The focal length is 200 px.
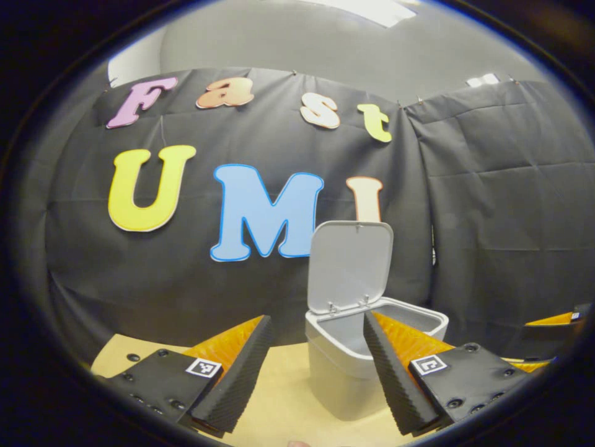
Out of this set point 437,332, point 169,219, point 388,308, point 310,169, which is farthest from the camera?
point 310,169

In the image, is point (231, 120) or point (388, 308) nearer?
point (388, 308)

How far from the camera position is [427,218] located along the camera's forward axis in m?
0.86

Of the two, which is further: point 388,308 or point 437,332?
point 388,308

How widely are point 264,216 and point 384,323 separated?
0.57m

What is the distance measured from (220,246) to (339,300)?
0.40m

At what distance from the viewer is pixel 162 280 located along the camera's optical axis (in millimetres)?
505

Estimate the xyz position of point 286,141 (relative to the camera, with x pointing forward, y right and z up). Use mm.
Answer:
(704, -49, 354)

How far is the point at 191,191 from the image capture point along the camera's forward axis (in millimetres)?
565

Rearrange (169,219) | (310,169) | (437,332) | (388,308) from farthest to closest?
1. (310,169)
2. (169,219)
3. (388,308)
4. (437,332)

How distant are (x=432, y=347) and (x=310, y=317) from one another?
12.85 inches

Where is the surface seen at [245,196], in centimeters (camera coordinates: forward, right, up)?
(62.4, -16.9, 9.9)

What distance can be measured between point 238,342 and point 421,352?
9.9cm

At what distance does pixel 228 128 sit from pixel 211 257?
0.51 metres

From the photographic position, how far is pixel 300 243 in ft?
2.25

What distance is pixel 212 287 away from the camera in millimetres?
567

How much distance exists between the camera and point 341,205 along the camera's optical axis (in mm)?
779

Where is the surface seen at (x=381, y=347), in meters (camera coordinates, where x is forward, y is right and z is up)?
(0.078, 0.042, -0.074)

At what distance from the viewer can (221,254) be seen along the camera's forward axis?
0.59 meters

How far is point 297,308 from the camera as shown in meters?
0.67

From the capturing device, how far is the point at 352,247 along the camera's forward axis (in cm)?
40.1

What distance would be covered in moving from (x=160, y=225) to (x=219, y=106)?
53.7 cm

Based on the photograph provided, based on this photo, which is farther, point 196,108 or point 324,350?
point 196,108
